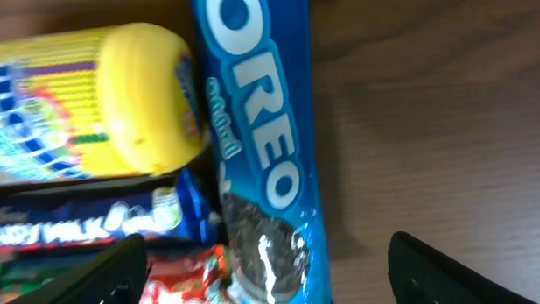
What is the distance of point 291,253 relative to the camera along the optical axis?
10.9 cm

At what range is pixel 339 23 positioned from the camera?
0.424ft

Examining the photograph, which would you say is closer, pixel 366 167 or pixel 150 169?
pixel 150 169

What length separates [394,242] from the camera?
8.8cm

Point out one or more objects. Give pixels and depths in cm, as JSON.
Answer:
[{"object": "blue biscuit pack", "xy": [262, 126], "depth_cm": 10.2}]

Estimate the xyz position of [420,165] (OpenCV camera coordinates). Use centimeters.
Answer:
(7.4, 0.6, 14.2)

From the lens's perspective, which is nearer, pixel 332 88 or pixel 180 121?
pixel 180 121

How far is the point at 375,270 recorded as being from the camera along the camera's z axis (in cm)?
15.5

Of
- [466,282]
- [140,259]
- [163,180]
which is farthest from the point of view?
[163,180]

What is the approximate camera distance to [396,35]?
12.9cm

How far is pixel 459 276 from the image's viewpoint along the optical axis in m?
0.064

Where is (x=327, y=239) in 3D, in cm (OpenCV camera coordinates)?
(3.1, 4.7, 15.2)

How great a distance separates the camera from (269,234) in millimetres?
107

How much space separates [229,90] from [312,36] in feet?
0.178

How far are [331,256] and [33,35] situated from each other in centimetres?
18.8

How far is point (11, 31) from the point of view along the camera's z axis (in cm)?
13.4

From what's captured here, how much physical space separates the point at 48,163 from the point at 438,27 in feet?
0.544

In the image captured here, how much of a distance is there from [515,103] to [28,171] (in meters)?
0.203
